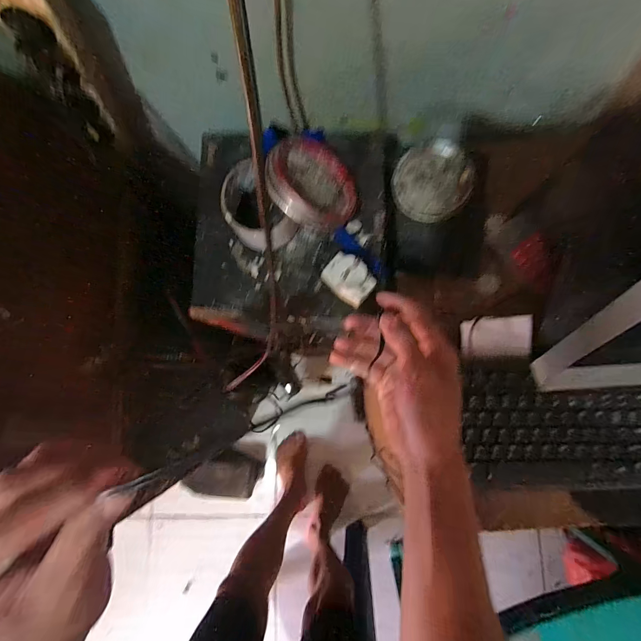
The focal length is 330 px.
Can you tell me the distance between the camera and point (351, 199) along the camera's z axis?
14.69 inches

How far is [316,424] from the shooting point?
1061 millimetres

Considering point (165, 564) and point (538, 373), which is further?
point (165, 564)

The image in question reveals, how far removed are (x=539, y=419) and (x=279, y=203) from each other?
1.237 ft

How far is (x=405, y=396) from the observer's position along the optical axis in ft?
0.849

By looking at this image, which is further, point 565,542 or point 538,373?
point 565,542

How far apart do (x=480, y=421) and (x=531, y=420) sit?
0.056 meters

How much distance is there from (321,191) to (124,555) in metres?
1.200

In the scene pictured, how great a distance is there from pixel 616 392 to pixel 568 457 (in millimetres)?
92

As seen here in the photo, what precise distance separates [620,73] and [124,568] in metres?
1.482

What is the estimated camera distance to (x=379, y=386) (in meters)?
0.312

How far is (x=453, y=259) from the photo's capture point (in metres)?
0.436

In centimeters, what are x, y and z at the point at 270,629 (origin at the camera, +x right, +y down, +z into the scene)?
(-14.2, 86.8, 93.7)

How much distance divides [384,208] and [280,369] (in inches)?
28.92

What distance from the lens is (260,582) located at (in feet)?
1.967

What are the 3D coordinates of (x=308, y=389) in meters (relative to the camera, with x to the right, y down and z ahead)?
(-0.038, 0.218, 1.057)

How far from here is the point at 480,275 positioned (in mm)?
425

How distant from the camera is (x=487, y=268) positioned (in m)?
0.424

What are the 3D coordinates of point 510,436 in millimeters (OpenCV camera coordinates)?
(221, 136, 389)

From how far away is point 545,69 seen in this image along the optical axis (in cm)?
38.8

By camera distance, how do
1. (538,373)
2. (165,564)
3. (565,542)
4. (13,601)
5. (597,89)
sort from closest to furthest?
(13,601), (538,373), (597,89), (565,542), (165,564)

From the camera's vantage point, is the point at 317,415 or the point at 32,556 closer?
the point at 32,556

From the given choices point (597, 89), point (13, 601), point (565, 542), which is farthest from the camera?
point (565, 542)
